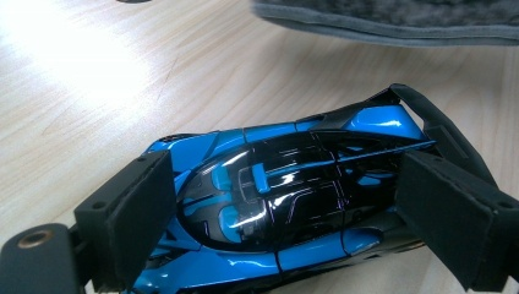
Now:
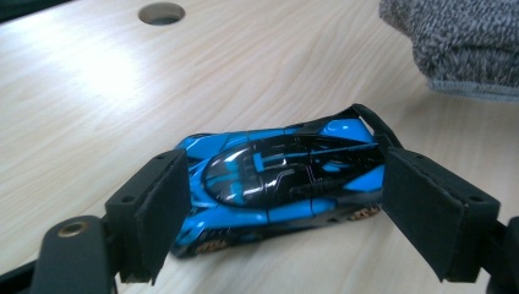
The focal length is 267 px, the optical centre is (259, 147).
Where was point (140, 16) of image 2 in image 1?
out of view
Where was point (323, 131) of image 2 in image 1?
[351, 125]
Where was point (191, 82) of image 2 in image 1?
[172, 68]
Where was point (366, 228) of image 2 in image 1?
[419, 262]
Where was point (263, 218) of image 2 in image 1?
[271, 265]
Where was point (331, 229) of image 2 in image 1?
[368, 267]
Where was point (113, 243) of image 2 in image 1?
on the gripper
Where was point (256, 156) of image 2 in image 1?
[257, 167]
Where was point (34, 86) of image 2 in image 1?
out of view
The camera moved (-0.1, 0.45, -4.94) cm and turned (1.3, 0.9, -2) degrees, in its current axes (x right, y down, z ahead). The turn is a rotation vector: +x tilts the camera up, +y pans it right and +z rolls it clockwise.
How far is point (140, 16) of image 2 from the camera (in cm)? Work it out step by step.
Same point in image 1: out of view, so can't triangulate
Depth by eye ≈ 28.1 cm
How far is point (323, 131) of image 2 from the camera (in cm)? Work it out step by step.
Same point in image 1: (351, 125)
Lens distortion: small
Corrected for the turn = (351, 125) rotated by (-1.3, -0.9, 2) degrees = (347, 134)
Parallax in x = 347 - 323 = 24 px
Pixels from centre = 347 - 259 = 88 px
Depth = (focal length × move right - pixels from centre × move ahead) / parallax = (267 × (-0.1) - 88 × (-4.94)) / 24 = (-26.7 - (-434.72)) / 24 = 408.02 / 24 = 17.0 cm
